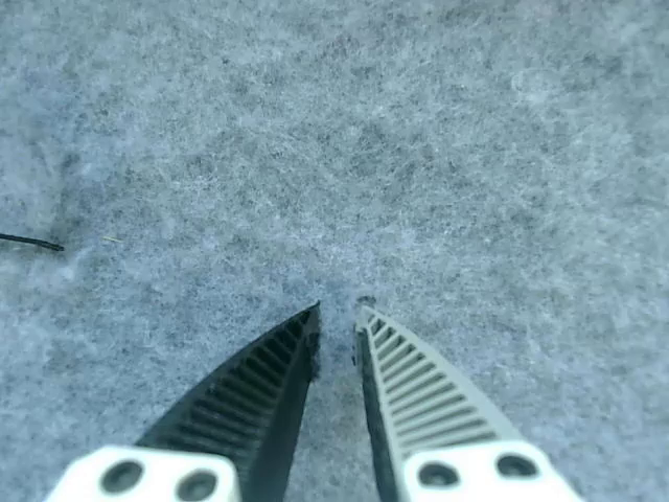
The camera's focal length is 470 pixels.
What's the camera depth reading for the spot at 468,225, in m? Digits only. 0.131
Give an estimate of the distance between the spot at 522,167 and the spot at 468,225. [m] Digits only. 0.021
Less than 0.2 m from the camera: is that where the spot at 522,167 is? Yes.
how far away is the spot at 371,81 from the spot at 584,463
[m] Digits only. 0.119
